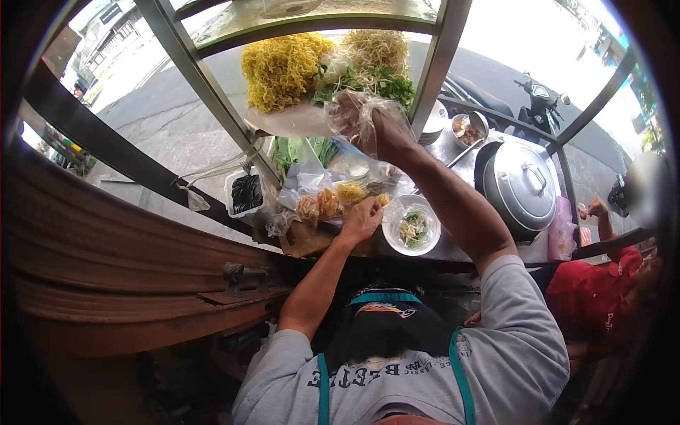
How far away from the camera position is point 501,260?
24.4cm

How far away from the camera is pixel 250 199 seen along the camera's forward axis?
0.52m

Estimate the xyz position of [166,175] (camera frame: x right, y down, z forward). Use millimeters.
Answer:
(-300, -55, 293)

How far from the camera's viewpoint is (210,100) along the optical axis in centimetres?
29.2

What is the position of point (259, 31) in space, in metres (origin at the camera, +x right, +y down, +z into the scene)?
(-0.106, -0.237, 0.210)

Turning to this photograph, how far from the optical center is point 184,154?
97.15 inches

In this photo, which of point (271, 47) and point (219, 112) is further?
point (271, 47)

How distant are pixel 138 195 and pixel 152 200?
0.31 metres

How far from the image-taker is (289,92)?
435 mm

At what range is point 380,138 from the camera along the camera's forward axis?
0.926 ft

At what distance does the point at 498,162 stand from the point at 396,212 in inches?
16.61

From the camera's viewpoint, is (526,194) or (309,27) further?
(526,194)

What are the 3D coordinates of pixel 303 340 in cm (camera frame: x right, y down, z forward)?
(-6.0, 22.8, 32.0)

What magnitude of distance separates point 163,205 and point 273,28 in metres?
2.43

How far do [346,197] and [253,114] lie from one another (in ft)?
1.12

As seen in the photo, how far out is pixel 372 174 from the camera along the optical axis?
647mm

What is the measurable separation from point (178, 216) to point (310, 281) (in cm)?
201.6

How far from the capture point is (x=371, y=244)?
2.030 ft

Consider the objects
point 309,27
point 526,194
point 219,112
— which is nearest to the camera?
point 309,27

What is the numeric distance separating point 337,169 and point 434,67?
0.45m

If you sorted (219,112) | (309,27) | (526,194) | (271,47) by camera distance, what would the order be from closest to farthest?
(309,27) < (219,112) < (271,47) < (526,194)

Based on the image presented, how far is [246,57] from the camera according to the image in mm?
370

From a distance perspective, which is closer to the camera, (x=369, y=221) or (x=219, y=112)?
(x=219, y=112)
